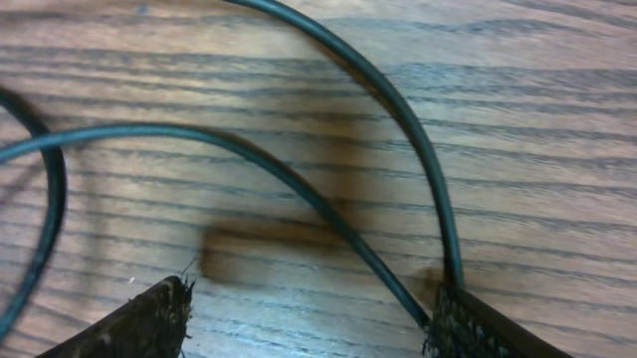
[request] Based on this photo, what's the distance between point (267, 28) and point (458, 231)?
A. 0.262 m
B. 0.087 m
C. 0.151 m
[reply] B.
[request] What's the z-distance of point (247, 329) from the camera?
A. 0.110 m
B. 0.167 m
[reply] A.
[request] Depth reading at point (318, 225)?
A. 0.036 m
B. 0.074 m
C. 0.052 m
D. 0.104 m
[reply] D.
[request] Estimate the true distance between point (247, 329) and point (318, 212).
A. 0.030 m
B. 0.018 m
C. 0.048 m
D. 0.079 m
[reply] C.
[request] Say how far point (318, 225) is from point (470, 72).
A. 0.066 m
B. 0.141 m
[reply] A.
[request] What distance is point (267, 28) from the camera at?
A. 0.098 m
B. 0.192 m
[reply] A.
